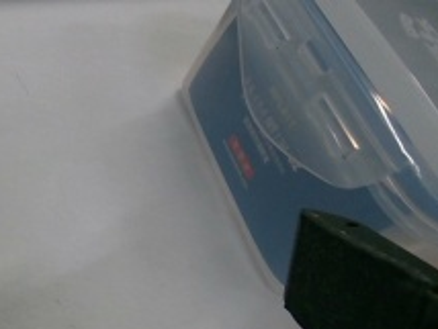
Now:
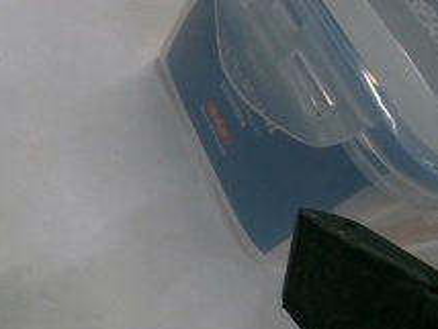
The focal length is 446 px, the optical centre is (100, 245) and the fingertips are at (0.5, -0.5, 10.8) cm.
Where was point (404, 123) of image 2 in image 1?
[428, 168]
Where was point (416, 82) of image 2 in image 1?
out of view
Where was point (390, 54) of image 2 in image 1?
[413, 99]
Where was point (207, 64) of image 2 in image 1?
[231, 100]
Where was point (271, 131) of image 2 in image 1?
[294, 169]
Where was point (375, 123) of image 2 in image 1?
[400, 168]
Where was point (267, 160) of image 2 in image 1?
[288, 193]
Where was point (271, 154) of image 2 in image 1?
[294, 191]
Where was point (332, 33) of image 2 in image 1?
[356, 78]
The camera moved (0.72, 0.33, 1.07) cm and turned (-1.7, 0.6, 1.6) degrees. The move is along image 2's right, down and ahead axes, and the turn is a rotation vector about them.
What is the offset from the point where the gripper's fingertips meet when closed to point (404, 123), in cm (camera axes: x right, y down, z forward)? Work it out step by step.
In image 1: (428, 168)
Lens distortion: small
With the camera's turn undone = (428, 168) rotated by (1.7, -0.6, -1.6) degrees = (420, 146)
Parallax in y = 146 − 123 = 23 px
Pixels from centre = 146 − 245 = -99 px
Depth = (focal length × move down − pixels from centre × move ahead) ÷ parallax = (446 × 0.33 − (-99) × 1.07) ÷ 23 = (147.18 − (-105.93)) ÷ 23 = 253.11 ÷ 23 = 11.0 cm
Right of the camera = (x − centre x) × depth ÷ focal length = (404 − 100) × 11.0 ÷ 446 = 7.5 cm
Down from the camera = (y − centre y) × depth ÷ focal length = (123 − 245) × 11.0 ÷ 446 = -3.0 cm
Offset = (right, down, depth) − fingertips = (7.5, -3.0, 11.0) − (0.5, -0.5, 10.8) = (7.0, -2.5, 0.2) cm
Between the fingers? no
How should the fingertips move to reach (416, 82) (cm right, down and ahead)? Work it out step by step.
In image 1: out of view, so can't triangulate
Depth ≈ 12.9 cm
Right of the camera ≈ 9.3 cm
Down from the camera ≈ -4.8 cm
Offset = (right, down, depth) − fingertips = (9.3, -4.8, 12.9) − (0.5, -0.5, 10.8) = (8.8, -4.3, 2.1) cm
Between the fingers? no
